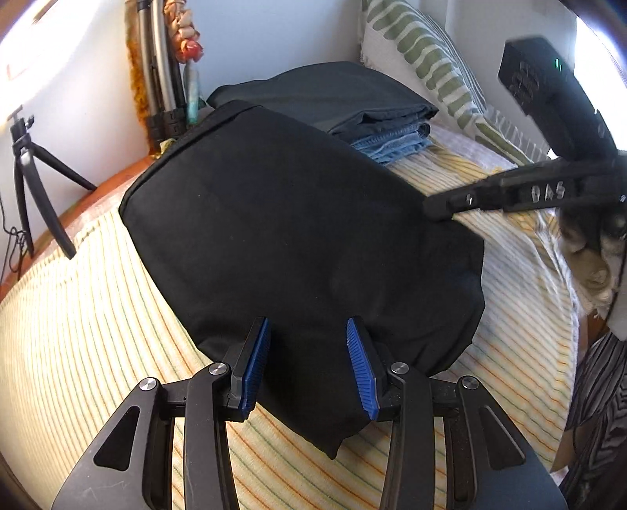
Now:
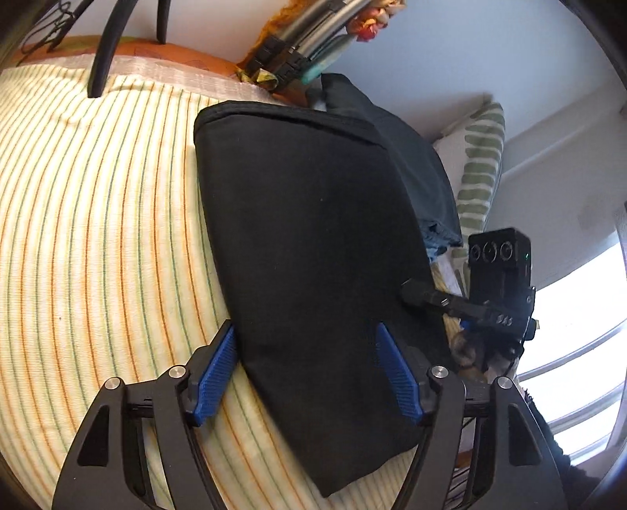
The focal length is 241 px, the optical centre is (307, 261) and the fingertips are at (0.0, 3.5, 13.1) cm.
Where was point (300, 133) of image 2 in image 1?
[168, 169]
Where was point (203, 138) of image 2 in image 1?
[127, 226]
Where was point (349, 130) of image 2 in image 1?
[205, 128]
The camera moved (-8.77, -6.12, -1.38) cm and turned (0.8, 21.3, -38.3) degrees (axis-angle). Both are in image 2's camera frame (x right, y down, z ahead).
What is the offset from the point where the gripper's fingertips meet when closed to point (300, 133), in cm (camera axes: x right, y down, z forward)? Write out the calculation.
In image 1: (168, 169)
Lens distortion: too large to triangulate
Depth ≈ 15.1 cm
Right of the camera ≈ -0.5 cm
Down from the camera ≈ -8.9 cm
From the fingertips = (right, down, depth) − fingertips = (-0.5, -8.9, 15.1) − (0.0, 3.5, 13.1) = (-0.5, -12.4, 2.0) cm
Between the fingers? no
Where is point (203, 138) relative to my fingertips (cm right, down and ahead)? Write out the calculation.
In image 1: (127, 226)
Lens distortion: too large to triangulate
Depth ≈ 12.2 cm
Right of the camera ≈ -6.3 cm
Down from the camera ≈ -7.4 cm
From the fingertips = (right, down, depth) − fingertips = (-6.3, -7.4, 12.2) − (0.0, 3.5, 13.1) = (-6.3, -10.9, -0.9) cm
Between the fingers? no
